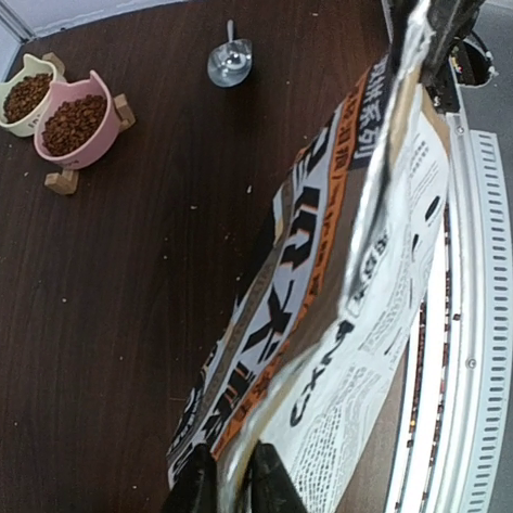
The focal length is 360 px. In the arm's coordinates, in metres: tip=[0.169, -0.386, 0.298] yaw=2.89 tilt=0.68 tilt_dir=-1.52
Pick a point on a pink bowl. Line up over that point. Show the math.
Pink bowl: at (84, 156)
Going straight down, the gripper lands at: (297, 381)
Offset right in the picture ≈ -0.254 m
Offset up in the picture ≈ 0.268 m
Picture right, in the arm's axes = (cos(yaw), sin(yaw)) = (cos(2.89), sin(2.89)) = (-0.969, 0.249)
Picture up, in the arm's axes = (-sin(yaw), cos(yaw)) = (-0.249, -0.969)
Move = offset right × picture right + offset up × picture up = -0.254 × (-0.969, 0.249) + 0.268 × (-0.249, -0.969) = (0.179, -0.323) m
Goal = tip + move = (0.169, -0.386) + (0.179, -0.323) = (0.348, -0.709) m
Length of the move = √(0.179² + (-0.323)²) = 0.369 m
Lined up already (within 0.02 m)? 0.369 ≥ 0.02, so no
